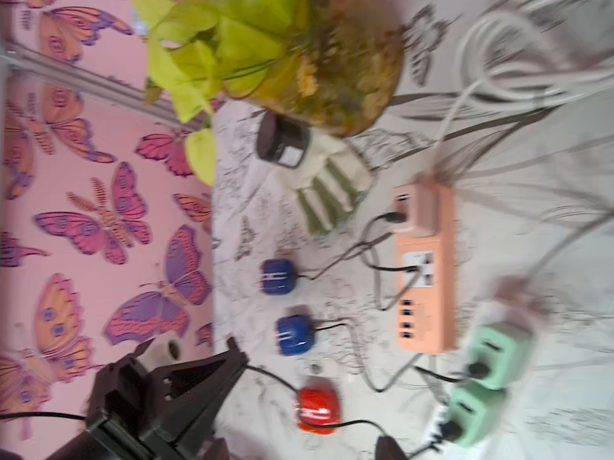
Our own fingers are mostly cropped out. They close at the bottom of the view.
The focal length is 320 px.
Which way should I jog the tool to line it up with the blue shaver @ (295,336), left or right?
=> It's left for the blue shaver @ (295,336).
Do we move right or left to line up with the glove?
=> My answer: right.
Is the gripper going to be short of the glove even after moving 30 cm in the direction it points? (Y/N)
=> Y
does the gripper need to shift left to line up with the red shaver @ (317,410)
(Y/N)
=> N
